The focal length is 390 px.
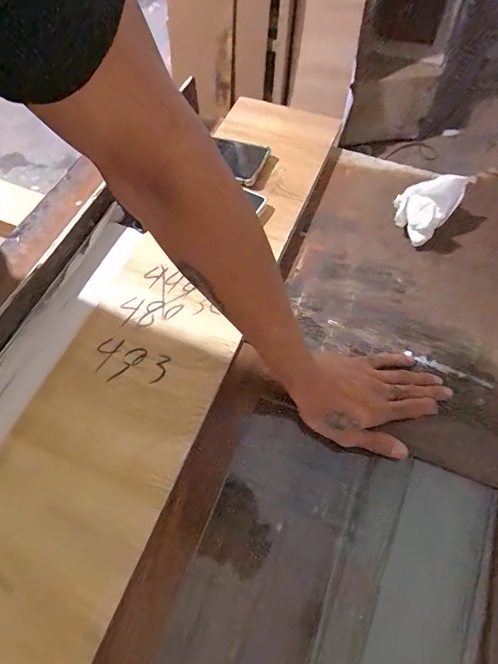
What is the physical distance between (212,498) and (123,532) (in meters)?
0.09

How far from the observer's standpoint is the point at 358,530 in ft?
1.26

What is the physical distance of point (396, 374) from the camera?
0.41m

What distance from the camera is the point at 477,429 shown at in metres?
0.40

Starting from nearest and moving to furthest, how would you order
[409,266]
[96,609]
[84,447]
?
[96,609] → [84,447] → [409,266]

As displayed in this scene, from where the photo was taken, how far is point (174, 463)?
1.277 feet

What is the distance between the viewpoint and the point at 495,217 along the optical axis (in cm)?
53.0

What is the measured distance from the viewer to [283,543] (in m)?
0.40

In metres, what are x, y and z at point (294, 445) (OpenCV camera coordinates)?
(0.047, 0.119, 0.406)

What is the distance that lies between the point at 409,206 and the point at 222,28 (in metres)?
1.06

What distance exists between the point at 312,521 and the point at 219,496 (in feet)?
0.33

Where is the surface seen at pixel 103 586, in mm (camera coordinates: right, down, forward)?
(-129, 226, 342)

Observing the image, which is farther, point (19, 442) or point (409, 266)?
point (409, 266)

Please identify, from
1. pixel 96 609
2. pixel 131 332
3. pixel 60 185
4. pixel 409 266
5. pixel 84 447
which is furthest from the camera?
pixel 60 185

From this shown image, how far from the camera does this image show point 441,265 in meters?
0.51

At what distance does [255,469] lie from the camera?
16.25 inches

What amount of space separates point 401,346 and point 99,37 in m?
0.41

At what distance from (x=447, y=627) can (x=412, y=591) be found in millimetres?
36

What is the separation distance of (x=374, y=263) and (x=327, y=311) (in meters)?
0.10

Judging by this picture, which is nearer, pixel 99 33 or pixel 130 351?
pixel 99 33

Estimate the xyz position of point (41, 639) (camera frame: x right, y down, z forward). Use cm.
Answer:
(-17.7, 26.3, 33.0)

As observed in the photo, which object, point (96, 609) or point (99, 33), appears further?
point (96, 609)

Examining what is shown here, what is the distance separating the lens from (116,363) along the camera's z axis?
0.45 m
